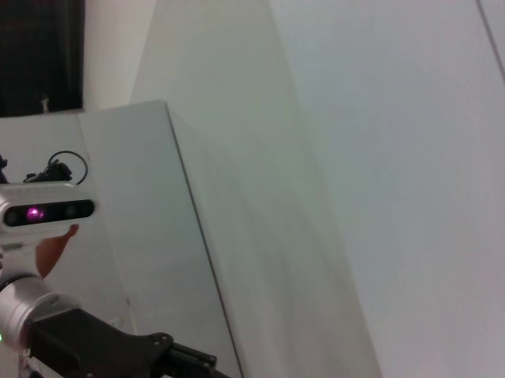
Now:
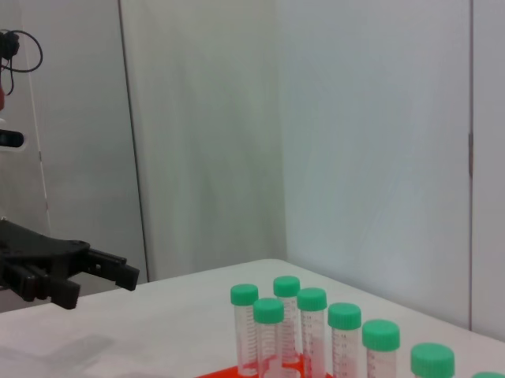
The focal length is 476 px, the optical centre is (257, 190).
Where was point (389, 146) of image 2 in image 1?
[473, 267]
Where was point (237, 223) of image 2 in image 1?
[330, 352]
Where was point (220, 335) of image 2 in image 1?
out of view
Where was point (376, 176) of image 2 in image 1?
[469, 301]
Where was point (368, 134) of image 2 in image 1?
[445, 253]
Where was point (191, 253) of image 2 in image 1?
out of view
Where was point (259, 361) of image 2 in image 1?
out of view
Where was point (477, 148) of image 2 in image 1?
out of view
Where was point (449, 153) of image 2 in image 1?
out of view
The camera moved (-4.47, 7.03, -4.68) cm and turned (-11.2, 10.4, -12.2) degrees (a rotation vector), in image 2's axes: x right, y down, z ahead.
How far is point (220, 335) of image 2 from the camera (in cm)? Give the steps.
Same point in image 1: out of view, so can't triangulate
Estimated depth: about 57.9 cm
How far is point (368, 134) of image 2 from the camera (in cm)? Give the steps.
Same point in image 1: (445, 253)
Lens distortion: small
Corrected for the turn = (445, 253) rotated by (11.2, -10.4, 12.2) degrees = (343, 186)
Shift in y = 186 - 134 = 52 px
Pixels from centre = 186 - 190 = -4 px
Depth = (focal length * move down - pixels from centre * move ahead) / shift = (476 * 7.03 - (-4) * (-4.68)) / 52 = (3346.28 - 18.72) / 52 = 3327.56 / 52 = 64.0 cm
